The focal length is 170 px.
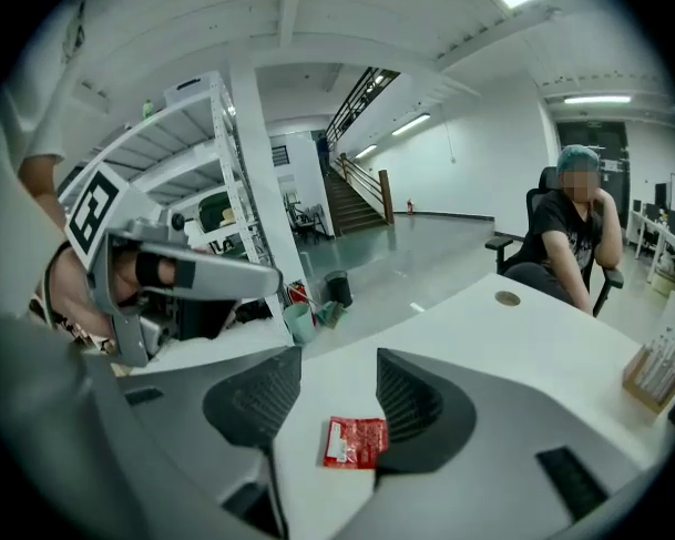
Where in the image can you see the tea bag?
[355,442]

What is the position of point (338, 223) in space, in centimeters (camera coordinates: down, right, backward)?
(-99.1, 2.2, -346.0)

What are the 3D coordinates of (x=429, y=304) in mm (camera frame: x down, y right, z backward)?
(335, 888, -1473)

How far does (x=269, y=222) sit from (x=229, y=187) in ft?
1.651

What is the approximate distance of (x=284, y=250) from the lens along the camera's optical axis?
1.335m

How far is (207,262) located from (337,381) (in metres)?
0.231

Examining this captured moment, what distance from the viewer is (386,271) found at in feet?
6.367

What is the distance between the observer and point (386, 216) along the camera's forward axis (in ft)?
12.088

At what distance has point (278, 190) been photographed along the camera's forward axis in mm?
1194

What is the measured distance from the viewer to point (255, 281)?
0.384 feet

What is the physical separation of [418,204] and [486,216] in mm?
1922

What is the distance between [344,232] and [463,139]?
10.496 feet

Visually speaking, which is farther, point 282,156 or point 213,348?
point 282,156

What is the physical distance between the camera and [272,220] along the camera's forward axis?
123.8 cm

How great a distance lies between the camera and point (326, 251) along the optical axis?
269.0cm

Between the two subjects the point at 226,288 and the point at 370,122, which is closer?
the point at 226,288

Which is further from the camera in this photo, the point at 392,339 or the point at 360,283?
the point at 360,283

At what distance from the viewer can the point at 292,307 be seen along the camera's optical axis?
1.332 metres
